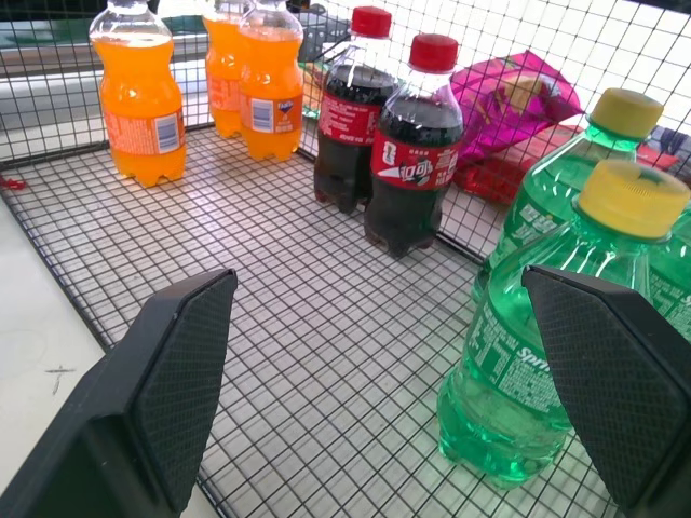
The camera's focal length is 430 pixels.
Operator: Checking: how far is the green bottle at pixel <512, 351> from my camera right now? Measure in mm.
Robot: 165 mm.
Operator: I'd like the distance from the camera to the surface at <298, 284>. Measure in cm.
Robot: 31.9 cm.
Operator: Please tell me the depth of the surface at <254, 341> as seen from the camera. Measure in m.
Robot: 0.271 m.
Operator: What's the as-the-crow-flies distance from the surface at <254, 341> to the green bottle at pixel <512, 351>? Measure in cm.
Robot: 16.3 cm.
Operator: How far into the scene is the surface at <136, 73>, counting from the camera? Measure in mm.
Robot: 320 mm.
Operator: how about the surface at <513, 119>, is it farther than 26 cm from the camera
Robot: Yes.
